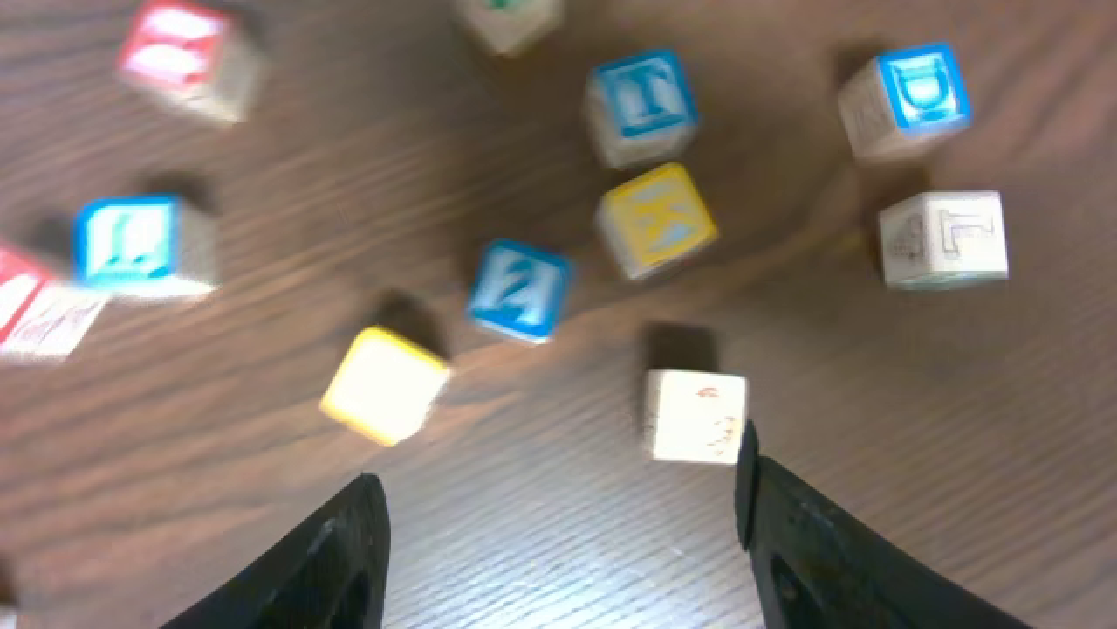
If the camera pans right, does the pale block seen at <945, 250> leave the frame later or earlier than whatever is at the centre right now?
Later.
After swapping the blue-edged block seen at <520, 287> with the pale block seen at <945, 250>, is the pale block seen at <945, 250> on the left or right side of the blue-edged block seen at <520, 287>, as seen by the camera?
Left.
